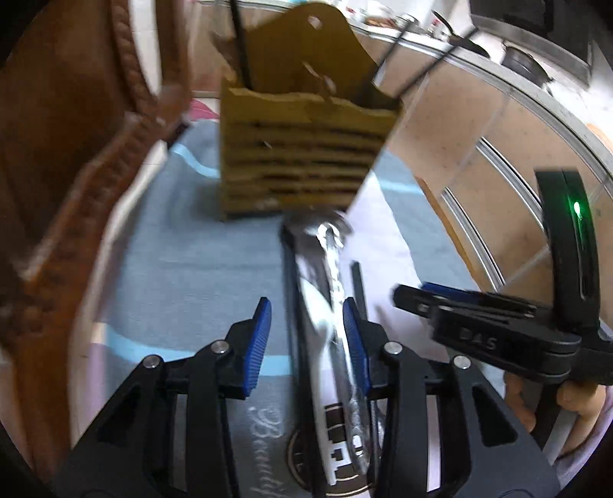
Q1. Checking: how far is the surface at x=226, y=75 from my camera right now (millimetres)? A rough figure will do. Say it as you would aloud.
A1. one hundred eleven millimetres

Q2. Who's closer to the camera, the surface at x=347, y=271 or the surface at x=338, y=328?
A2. the surface at x=338, y=328

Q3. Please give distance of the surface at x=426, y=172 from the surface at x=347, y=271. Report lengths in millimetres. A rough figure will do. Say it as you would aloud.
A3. eight hundred twenty millimetres

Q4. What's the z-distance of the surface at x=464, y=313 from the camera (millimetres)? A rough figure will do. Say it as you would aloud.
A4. ninety-three millimetres

